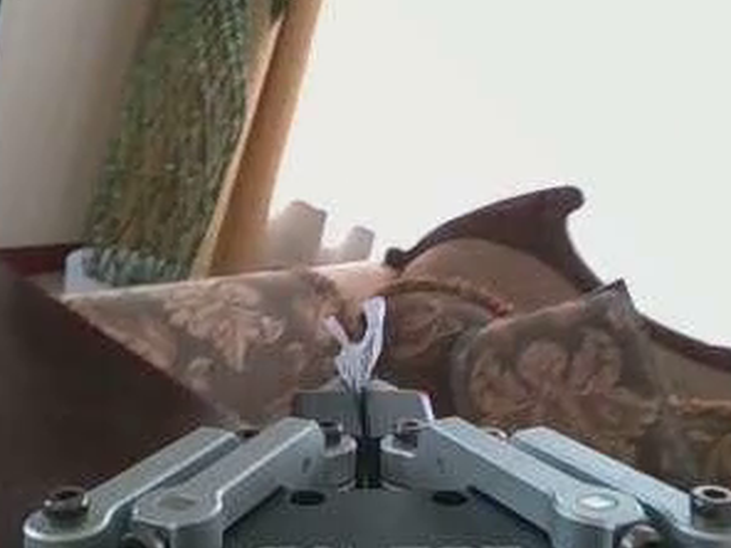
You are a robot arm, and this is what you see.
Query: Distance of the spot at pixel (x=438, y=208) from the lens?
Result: 271.7 cm.
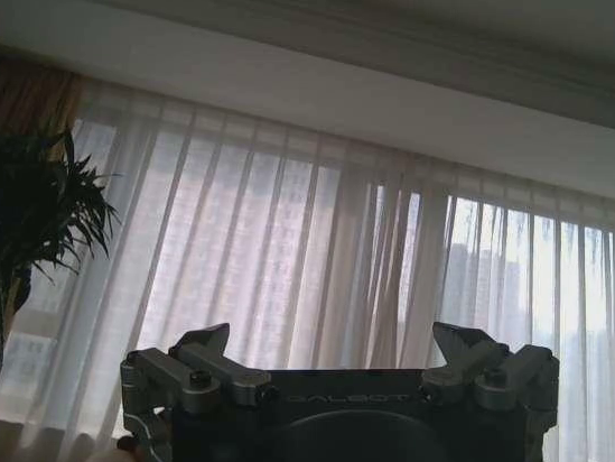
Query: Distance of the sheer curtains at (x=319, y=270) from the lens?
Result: 252.3 cm.
